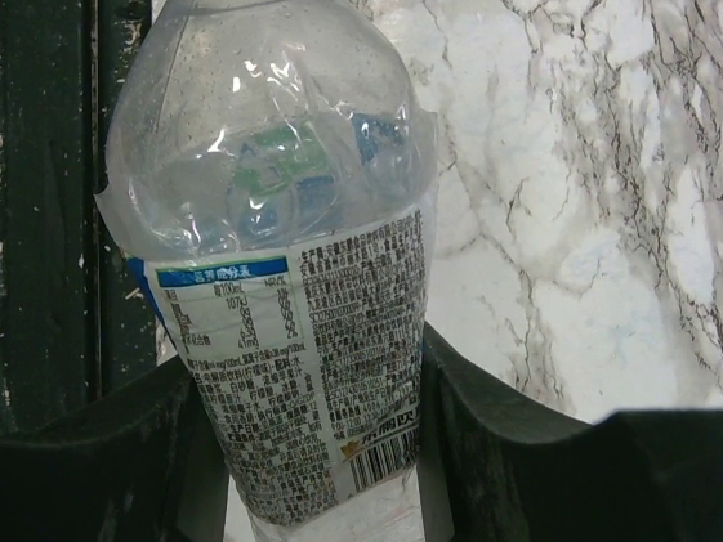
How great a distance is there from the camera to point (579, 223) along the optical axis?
27.7cm

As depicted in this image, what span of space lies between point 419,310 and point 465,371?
0.015m

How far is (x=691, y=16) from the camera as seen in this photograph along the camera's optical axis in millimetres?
283

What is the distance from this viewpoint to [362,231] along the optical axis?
0.268 ft

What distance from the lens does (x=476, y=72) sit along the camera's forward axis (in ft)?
0.899

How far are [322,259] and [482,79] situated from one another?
0.230m

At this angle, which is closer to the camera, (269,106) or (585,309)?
(269,106)

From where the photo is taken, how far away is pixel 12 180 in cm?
25.8

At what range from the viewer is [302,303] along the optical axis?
0.275 feet

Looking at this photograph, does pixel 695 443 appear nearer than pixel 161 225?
Yes

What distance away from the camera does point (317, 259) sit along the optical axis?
0.081 meters

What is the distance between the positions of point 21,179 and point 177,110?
23.6 centimetres

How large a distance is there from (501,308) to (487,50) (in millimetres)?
140

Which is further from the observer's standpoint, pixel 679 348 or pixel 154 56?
pixel 679 348

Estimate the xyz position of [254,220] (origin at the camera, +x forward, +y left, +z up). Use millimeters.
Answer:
(79, 17, 8)

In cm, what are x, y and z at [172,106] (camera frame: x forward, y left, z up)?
(7.7, 3.0, 2.6)

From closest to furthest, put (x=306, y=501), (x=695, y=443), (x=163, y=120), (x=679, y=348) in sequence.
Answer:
(x=695, y=443)
(x=163, y=120)
(x=306, y=501)
(x=679, y=348)

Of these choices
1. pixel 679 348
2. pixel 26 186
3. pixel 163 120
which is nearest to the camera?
pixel 163 120

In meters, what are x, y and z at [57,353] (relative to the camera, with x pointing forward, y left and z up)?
(0.259, 0.159, -0.043)

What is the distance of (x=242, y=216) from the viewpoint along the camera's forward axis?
7.9cm

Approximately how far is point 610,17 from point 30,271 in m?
0.343

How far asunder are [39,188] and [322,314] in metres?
0.243

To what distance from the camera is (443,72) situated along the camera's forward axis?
0.273 metres
